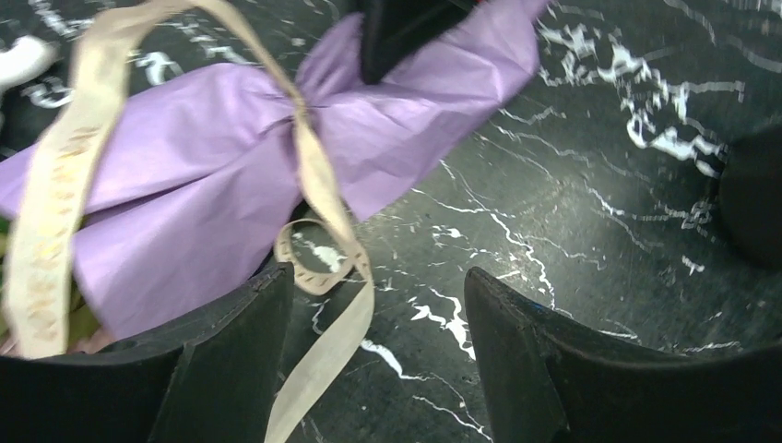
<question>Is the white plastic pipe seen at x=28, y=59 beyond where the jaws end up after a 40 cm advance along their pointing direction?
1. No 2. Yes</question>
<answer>1. No</answer>
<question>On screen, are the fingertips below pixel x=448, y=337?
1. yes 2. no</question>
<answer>2. no</answer>
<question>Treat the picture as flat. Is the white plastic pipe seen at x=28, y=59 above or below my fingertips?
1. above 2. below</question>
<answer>1. above</answer>
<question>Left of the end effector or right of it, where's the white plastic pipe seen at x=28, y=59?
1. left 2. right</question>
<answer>1. left</answer>
